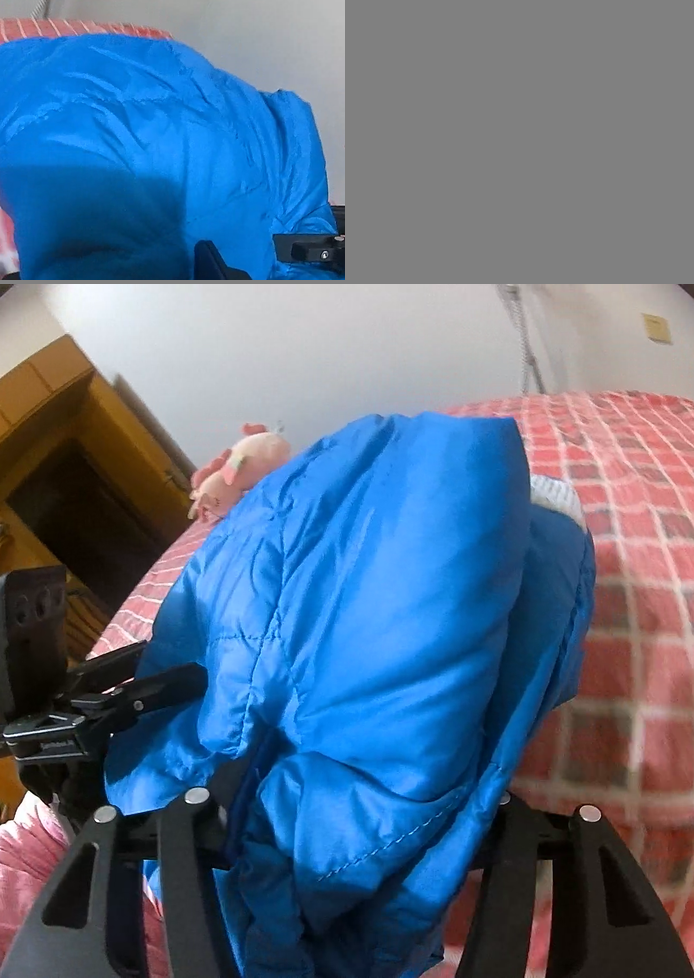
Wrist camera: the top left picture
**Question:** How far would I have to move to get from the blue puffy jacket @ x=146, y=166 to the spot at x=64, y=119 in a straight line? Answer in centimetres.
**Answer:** My estimate is 4.2 cm.

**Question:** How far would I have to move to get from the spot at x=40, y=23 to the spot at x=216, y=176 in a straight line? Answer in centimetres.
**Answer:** My estimate is 69.5 cm.

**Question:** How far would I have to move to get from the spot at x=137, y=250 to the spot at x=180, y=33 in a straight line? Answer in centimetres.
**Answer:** My estimate is 147.8 cm.

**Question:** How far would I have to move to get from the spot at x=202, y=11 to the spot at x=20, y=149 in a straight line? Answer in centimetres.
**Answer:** My estimate is 151.6 cm.

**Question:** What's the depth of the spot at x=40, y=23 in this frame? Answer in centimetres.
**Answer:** Its depth is about 61.3 cm.

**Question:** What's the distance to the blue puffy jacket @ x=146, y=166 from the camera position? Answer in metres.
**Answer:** Estimated at 0.117 m.

